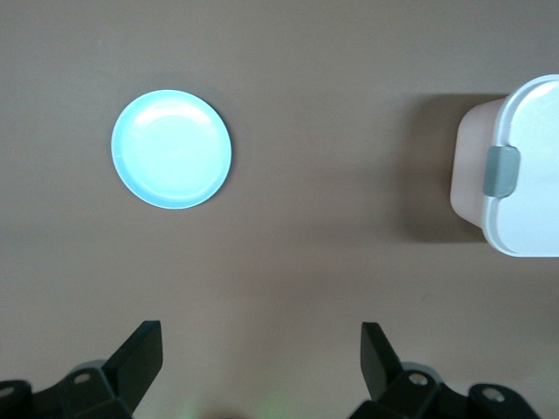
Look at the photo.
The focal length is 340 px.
The point at x=143, y=79 and the point at x=507, y=118: which is further from the camera? Return JSON. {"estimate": "point at x=143, y=79"}
Estimate, in the real 3D scene, the distance from the point at x=373, y=150 to the point at x=358, y=109. Answer in centimeters. Roughly is fine. Return JSON. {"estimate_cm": 7}
What is the distance between the point at x=497, y=297 and the point at x=507, y=118, measured point to point, in centimeters? Roughly is fine. Return JSON. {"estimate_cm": 39}
